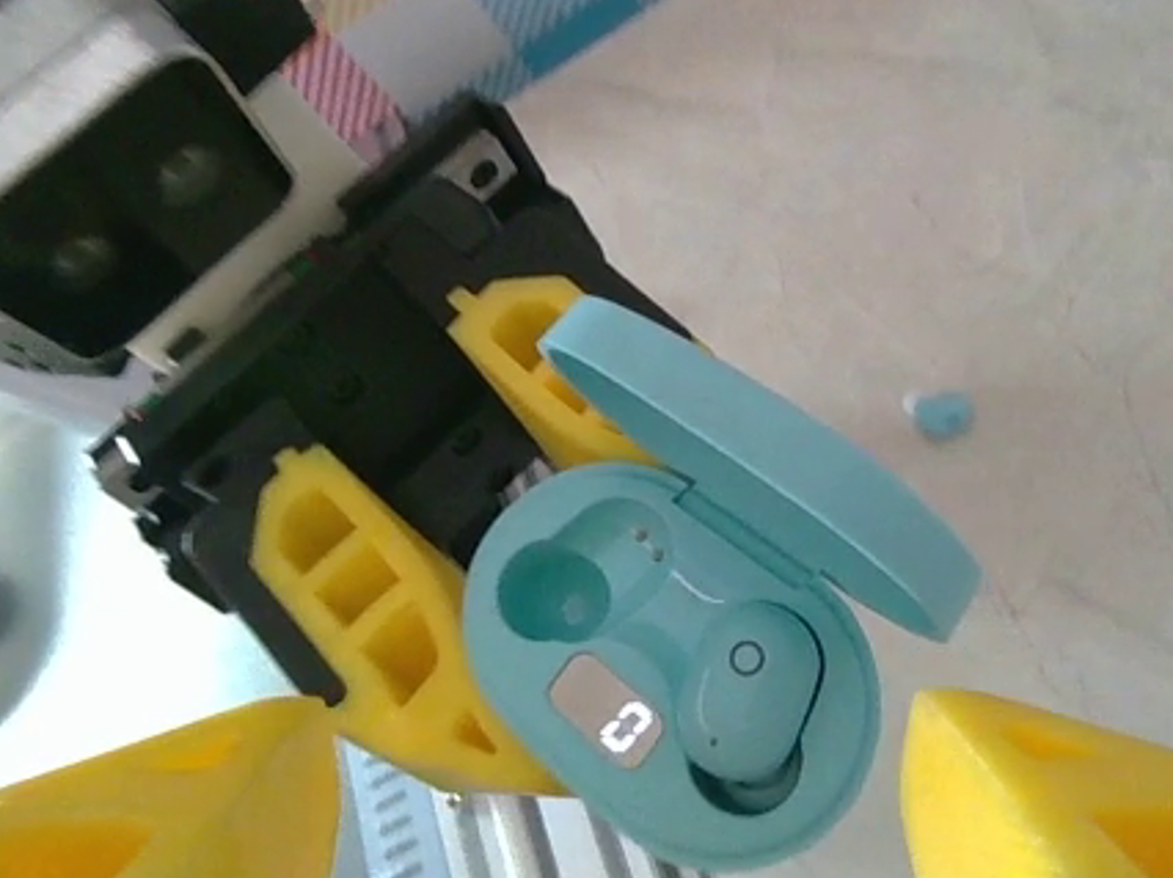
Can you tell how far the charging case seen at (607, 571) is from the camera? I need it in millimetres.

Approx. 149 mm

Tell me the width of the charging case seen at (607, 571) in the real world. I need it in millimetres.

Approx. 54 mm

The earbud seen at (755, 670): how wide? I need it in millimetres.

Approx. 15 mm

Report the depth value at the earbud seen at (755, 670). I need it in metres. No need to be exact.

Approx. 0.13 m

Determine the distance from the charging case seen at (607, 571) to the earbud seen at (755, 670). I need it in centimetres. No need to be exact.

Approx. 3 cm

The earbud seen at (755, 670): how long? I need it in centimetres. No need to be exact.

Approx. 2 cm

